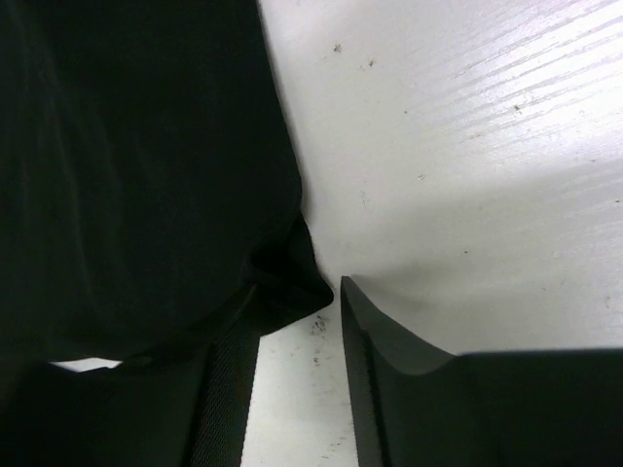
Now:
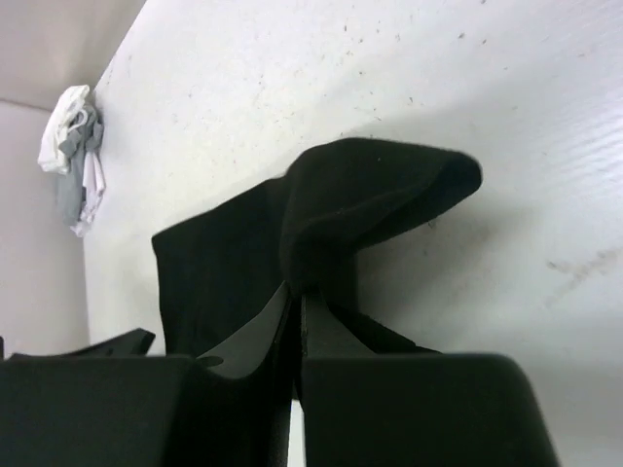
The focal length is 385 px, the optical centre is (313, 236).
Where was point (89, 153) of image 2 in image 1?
out of view
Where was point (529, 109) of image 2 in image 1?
[443, 182]
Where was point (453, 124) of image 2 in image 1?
[337, 188]
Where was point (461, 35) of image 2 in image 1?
[338, 49]
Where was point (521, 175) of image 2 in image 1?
[435, 278]
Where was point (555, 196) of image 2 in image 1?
[483, 314]
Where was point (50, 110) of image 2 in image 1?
out of view
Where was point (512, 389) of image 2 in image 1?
on the gripper
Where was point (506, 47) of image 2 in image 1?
[406, 78]
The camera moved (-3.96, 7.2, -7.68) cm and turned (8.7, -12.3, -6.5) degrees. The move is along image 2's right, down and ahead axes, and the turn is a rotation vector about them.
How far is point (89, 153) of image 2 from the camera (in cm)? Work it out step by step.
Match in image 1: out of view, so can't triangulate
Depth ≈ 66.6 cm
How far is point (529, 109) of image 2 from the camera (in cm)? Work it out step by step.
Match in image 1: (443, 182)
Lens distortion: small
Without the rotation = (443, 182) rotated by (-8.7, 12.3, 6.5) degrees = (545, 260)
Disparity in y = 260 - 109 = 151 px
Pixels from centre = 260 - 236 = 24 px
Depth = (focal length * move down - pixels from centre * move ahead) / disparity = (385 * 7.2 - 24 * (-7.68)) / 151 = (2772 - (-184.32)) / 151 = 2956.32 / 151 = 19.6 cm
